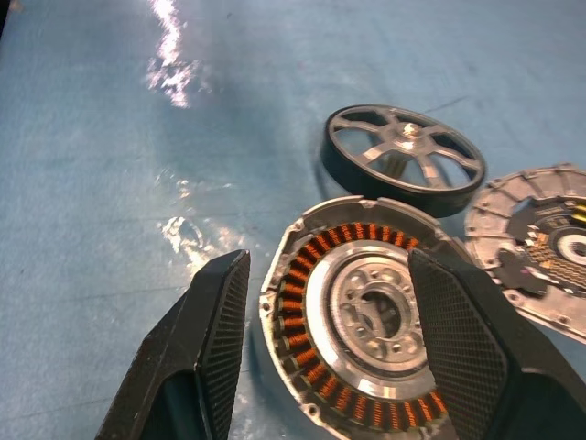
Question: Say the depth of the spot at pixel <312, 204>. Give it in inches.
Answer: ~7.6 inches

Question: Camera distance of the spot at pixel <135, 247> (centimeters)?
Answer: ~16.5 centimeters

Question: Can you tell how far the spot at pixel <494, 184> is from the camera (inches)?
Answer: ~7.1 inches

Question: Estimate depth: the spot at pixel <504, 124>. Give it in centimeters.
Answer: ~26.4 centimeters

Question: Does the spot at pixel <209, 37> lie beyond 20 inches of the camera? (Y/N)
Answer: N

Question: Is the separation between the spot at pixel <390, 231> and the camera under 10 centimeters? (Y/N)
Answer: N

